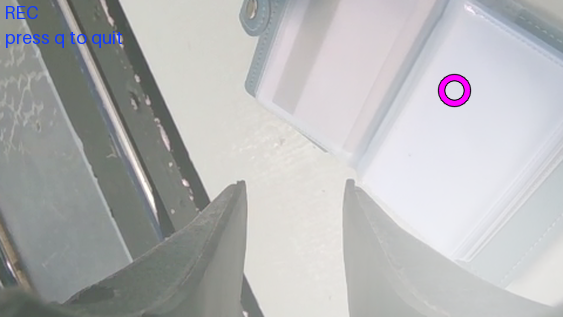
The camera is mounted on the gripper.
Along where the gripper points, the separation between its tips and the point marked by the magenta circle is 0.055 m.
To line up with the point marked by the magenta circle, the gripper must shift right.
